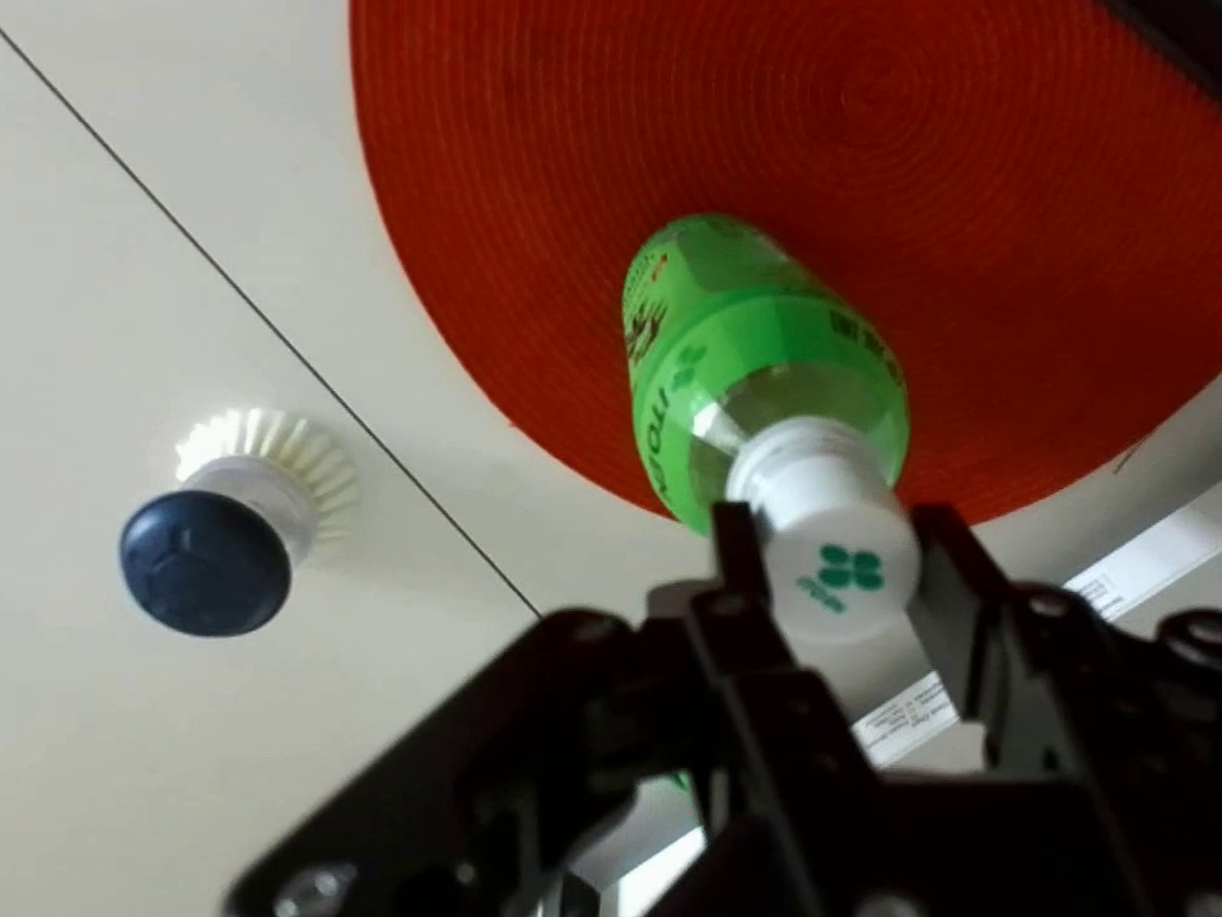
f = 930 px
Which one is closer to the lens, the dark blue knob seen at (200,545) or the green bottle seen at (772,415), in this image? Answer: the green bottle
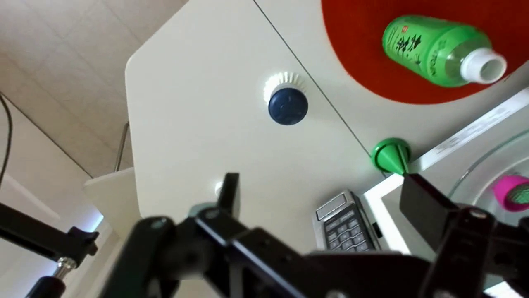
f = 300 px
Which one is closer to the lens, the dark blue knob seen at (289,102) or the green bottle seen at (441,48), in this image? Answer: the green bottle
